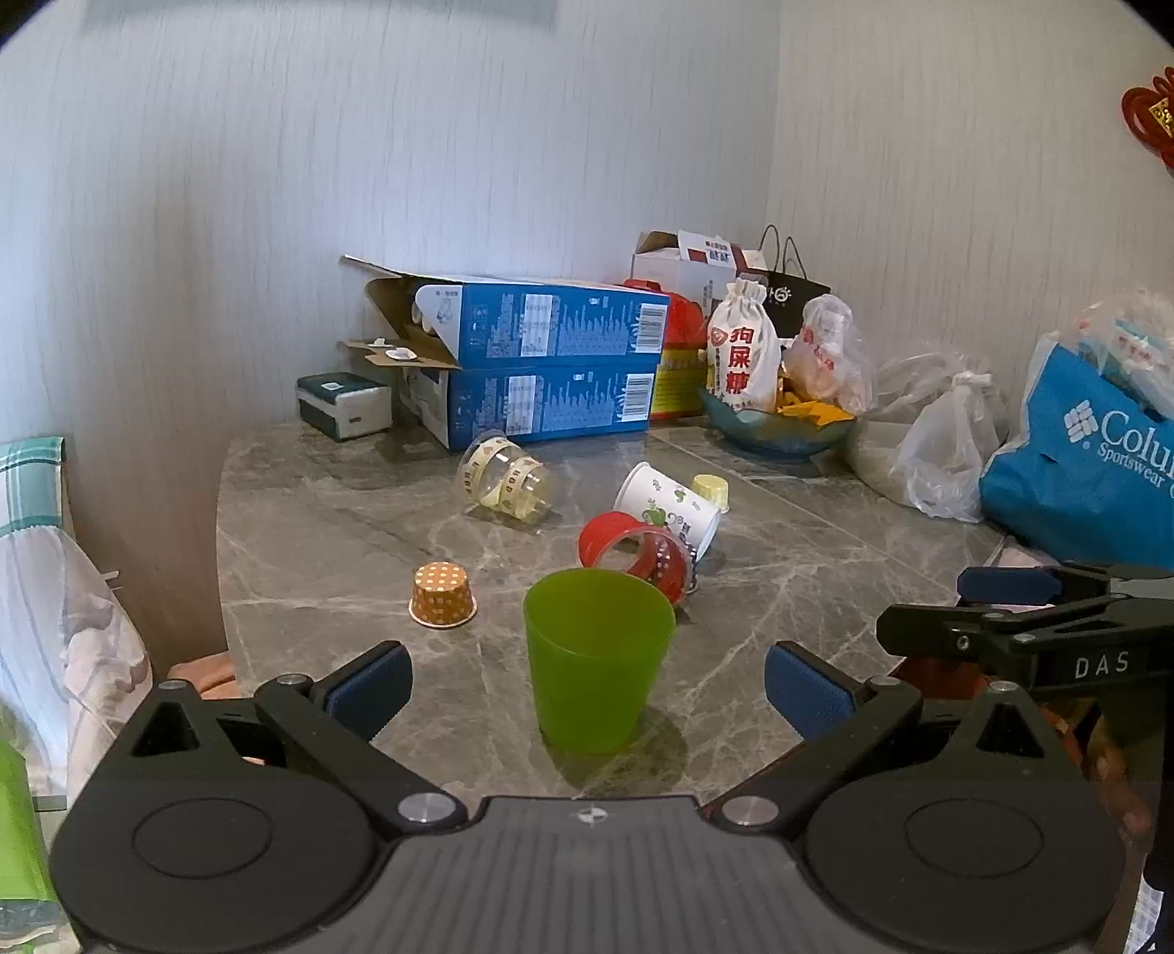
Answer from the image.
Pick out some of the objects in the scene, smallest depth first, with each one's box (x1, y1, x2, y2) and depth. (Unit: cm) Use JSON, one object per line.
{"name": "green plastic cup", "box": [523, 568, 676, 754], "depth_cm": 29.4}
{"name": "orange polka-dot paper cup", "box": [409, 561, 476, 629], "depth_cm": 36.3}
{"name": "white paper cup", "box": [614, 462, 721, 560], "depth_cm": 46.6}
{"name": "clear plastic cup", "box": [458, 431, 558, 522], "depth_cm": 49.8}
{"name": "blue cardboard box", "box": [348, 273, 668, 451], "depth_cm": 65.7}
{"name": "white plastic bag", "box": [846, 352, 1007, 522], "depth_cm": 67.2}
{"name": "white plastic bag", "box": [785, 294, 874, 417], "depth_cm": 69.3}
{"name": "white plastic bag", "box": [707, 279, 781, 412], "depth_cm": 70.7}
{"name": "blue bowl", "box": [701, 389, 855, 461], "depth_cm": 71.2}

